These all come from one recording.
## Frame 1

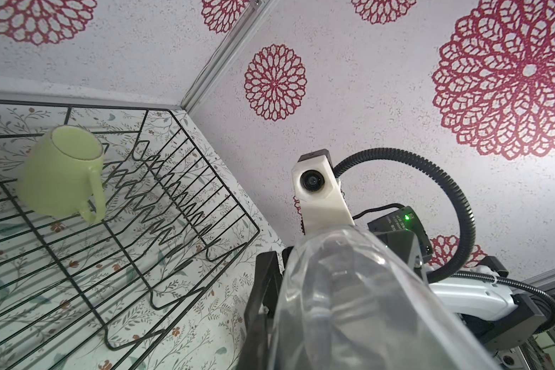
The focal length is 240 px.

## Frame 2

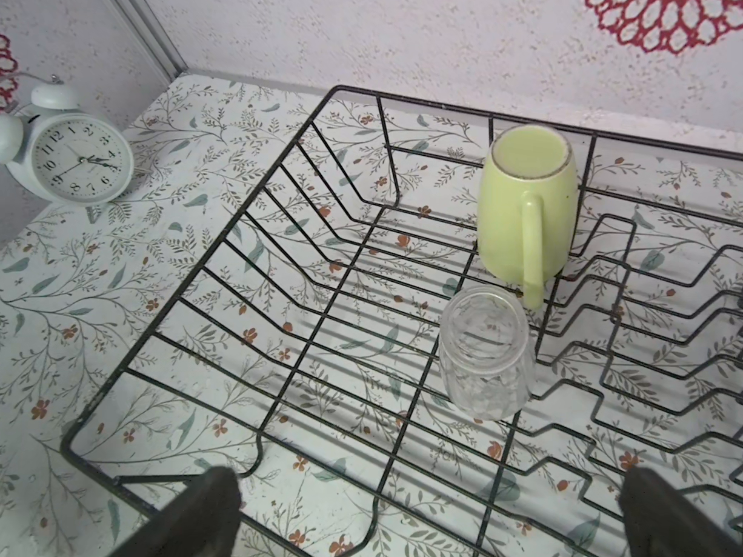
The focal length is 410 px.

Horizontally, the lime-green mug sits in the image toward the right.
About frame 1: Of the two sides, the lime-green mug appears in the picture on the left.
